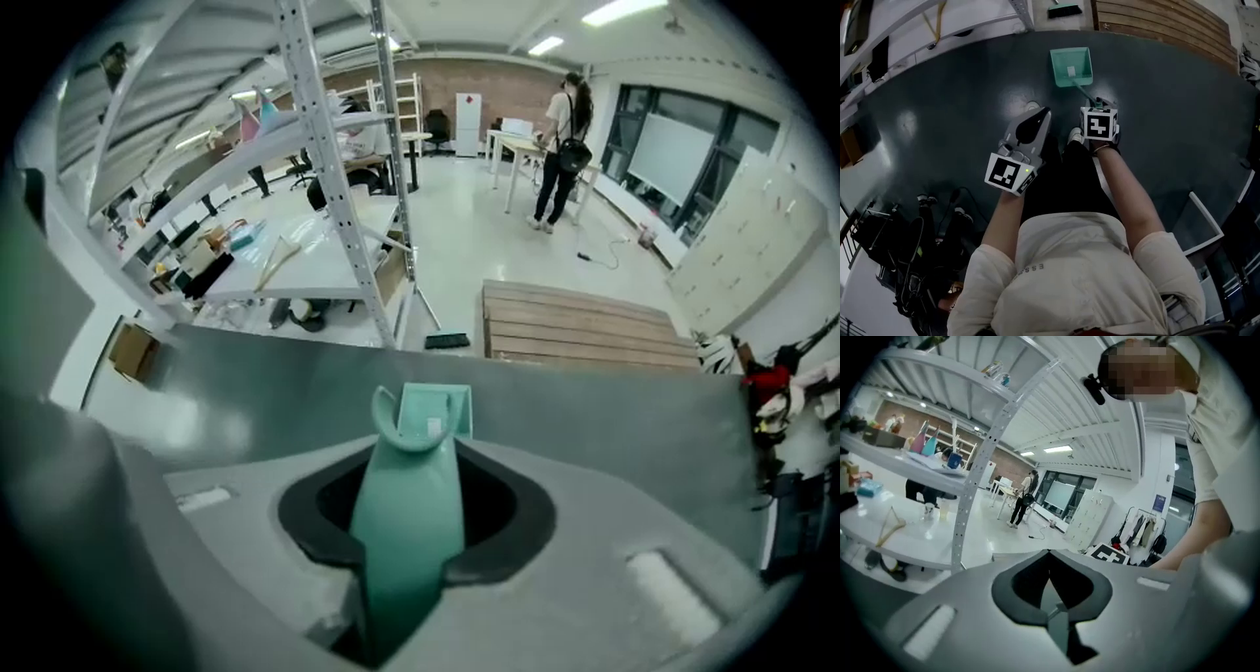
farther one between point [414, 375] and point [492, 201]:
point [492, 201]
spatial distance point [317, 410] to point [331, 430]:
10.1 centimetres
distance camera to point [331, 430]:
62.8 centimetres
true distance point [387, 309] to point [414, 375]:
50.9 centimetres
